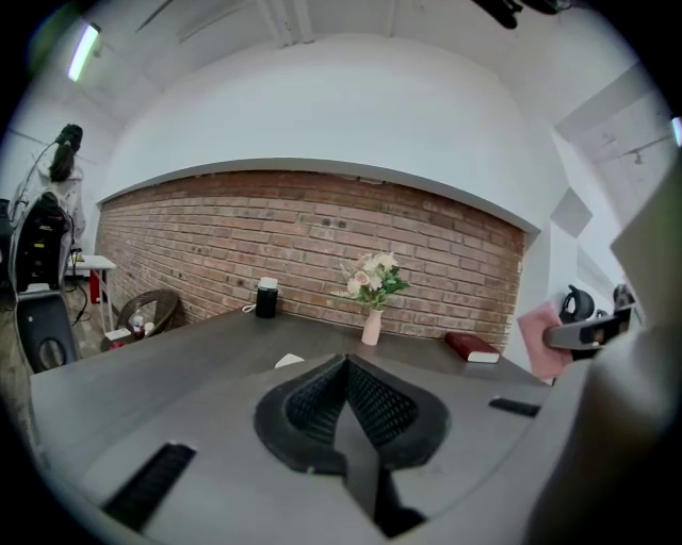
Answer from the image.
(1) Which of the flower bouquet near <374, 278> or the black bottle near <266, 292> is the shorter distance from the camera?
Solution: the flower bouquet
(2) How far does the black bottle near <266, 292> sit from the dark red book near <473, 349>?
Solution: 819 millimeters
